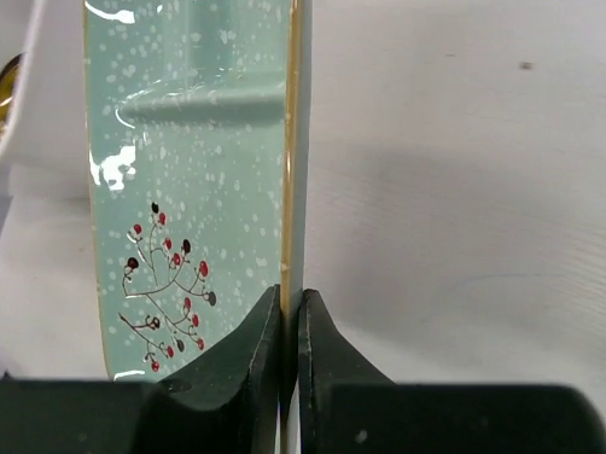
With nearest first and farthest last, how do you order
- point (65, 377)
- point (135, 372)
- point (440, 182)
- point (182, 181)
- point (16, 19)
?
point (182, 181), point (135, 372), point (440, 182), point (65, 377), point (16, 19)

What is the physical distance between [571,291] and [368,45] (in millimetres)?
247

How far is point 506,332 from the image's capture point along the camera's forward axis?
0.28 m

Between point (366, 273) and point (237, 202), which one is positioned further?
point (366, 273)

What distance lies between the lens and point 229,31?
18.7cm

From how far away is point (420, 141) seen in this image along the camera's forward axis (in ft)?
1.13

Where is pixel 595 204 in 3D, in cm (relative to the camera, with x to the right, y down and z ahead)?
(16.9, -1.3, 26.8)

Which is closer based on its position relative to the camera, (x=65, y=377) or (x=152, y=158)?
(x=152, y=158)

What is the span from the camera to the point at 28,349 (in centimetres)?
63.2

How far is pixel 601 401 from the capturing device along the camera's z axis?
24.5cm

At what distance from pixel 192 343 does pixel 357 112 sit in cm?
25.0

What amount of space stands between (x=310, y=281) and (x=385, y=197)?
90mm

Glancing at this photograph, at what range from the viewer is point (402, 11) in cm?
38.0

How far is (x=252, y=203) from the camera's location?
179 millimetres

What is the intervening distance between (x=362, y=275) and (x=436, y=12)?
8.15 inches

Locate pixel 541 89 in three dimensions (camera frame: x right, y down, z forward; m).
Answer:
(0.153, -0.088, 0.301)

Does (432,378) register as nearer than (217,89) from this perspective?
No

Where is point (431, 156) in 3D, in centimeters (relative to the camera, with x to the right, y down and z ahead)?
(9.2, -5.0, 33.7)

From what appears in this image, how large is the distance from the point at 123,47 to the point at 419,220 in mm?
216

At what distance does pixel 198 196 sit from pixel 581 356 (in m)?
0.22

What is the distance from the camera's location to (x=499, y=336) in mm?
284

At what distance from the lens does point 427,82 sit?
35.2 centimetres

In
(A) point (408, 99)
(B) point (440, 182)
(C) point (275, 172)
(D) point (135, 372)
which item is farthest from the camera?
(A) point (408, 99)
